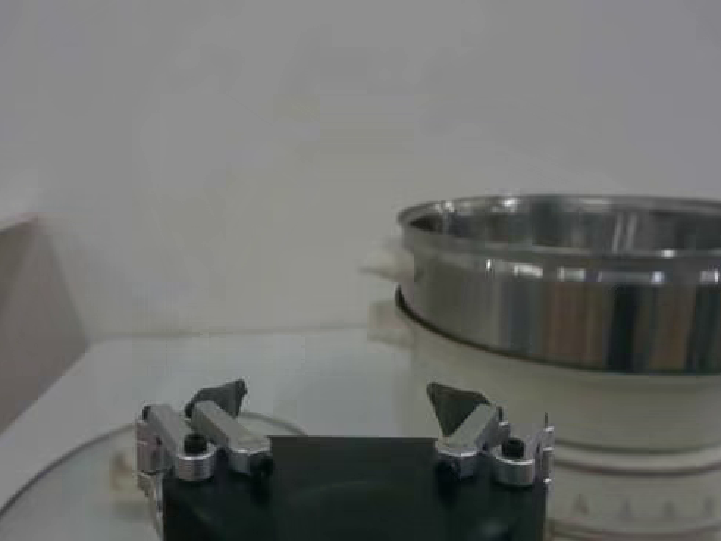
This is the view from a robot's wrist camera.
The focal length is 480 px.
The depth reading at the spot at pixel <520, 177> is 72.5 cm.
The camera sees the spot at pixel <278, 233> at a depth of 71.8 cm.
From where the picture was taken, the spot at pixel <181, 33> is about 64.3 cm away.
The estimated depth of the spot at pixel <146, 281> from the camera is 72.0 cm.
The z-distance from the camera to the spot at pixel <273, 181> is 70.0 cm.
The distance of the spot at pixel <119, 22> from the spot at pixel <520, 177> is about 60.4 cm.
